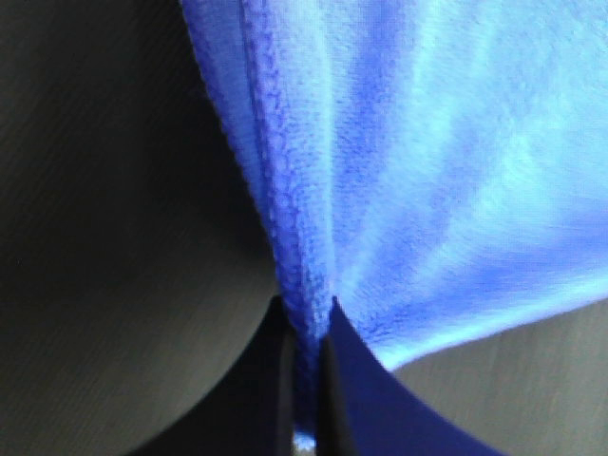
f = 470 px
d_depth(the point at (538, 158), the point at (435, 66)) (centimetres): 2.8
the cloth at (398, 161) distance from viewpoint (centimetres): 14.7
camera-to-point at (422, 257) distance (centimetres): 15.9
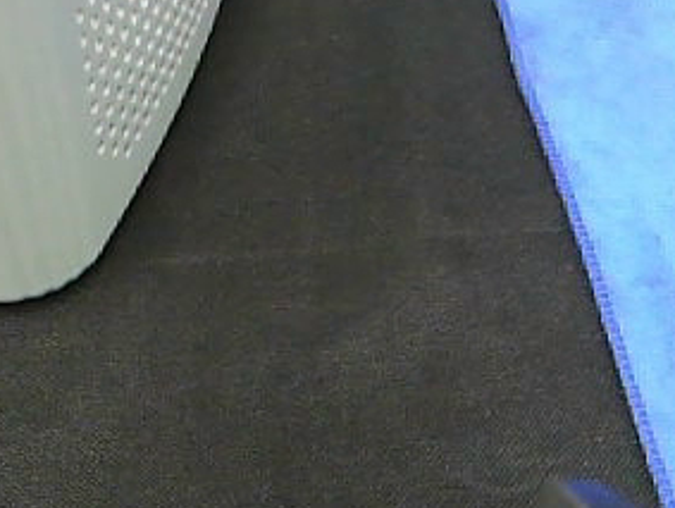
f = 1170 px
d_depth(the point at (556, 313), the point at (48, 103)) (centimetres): 7.1
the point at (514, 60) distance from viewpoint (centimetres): 55.6
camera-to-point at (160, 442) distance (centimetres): 41.6
